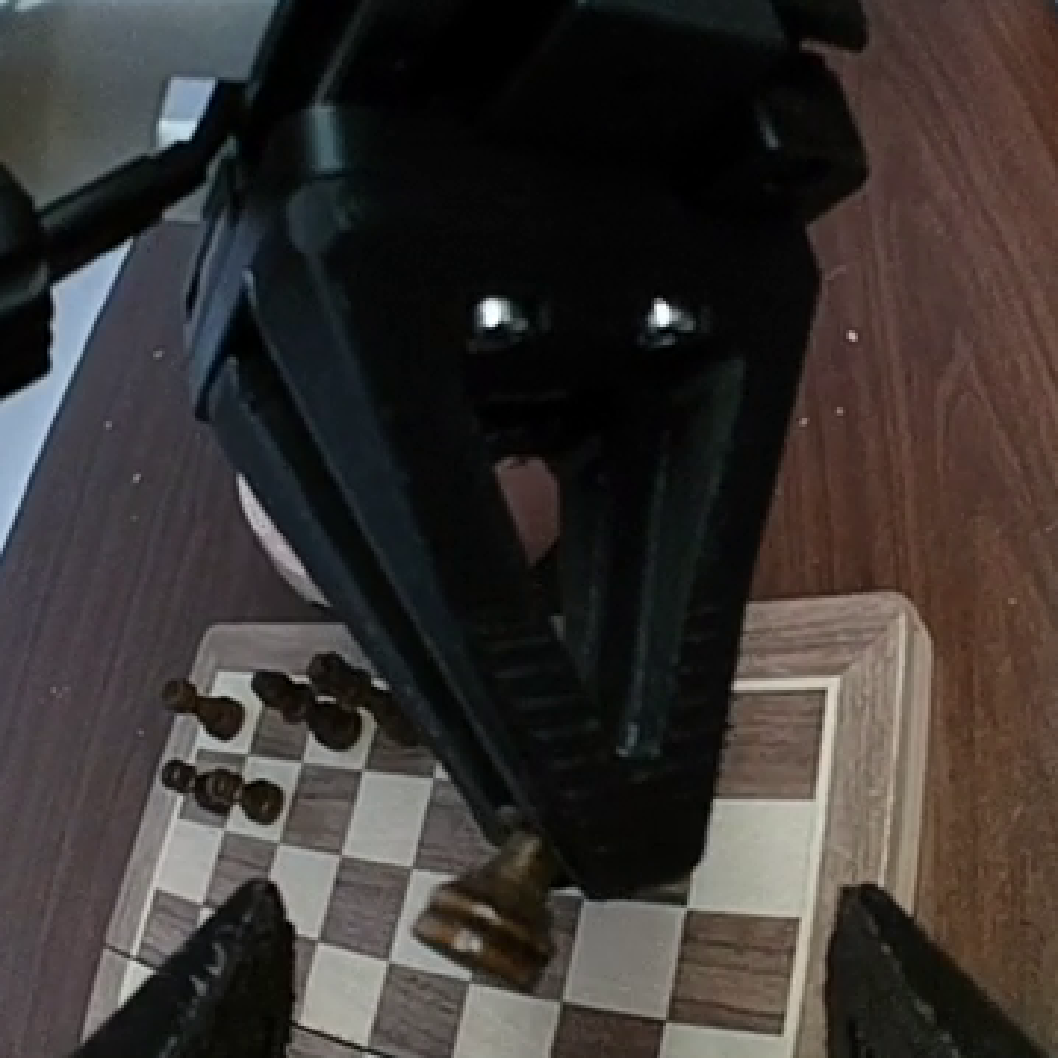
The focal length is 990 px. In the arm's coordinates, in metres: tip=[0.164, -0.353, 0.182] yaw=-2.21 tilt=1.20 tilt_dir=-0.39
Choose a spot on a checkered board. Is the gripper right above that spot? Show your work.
Checkered board: at (679, 997)
Spot straight below the gripper: (931, 1021)
Gap right in the picture ≈ -0.055 m
Gap up in the picture ≈ 0.012 m
Picture right, in the arm's axes = (cos(yaw), sin(yaw)) = (cos(-2.21), sin(-2.21)) = (-0.597, -0.803)
Picture up, in the arm's axes = (-sin(yaw), cos(yaw)) = (0.803, -0.597)
Move = gap right · picture right + gap up · picture up = -0.055 · (-0.597, -0.803) + 0.012 · (0.803, -0.597) = (0.042, 0.037) m
Target = tip + move = (0.164, -0.353) + (0.042, 0.037) = (0.206, -0.316) m
Length of the move = √(0.042² + 0.037²) = 0.056 m
Lined up (within 0.02 m)? 0.056 ≥ 0.02, so no
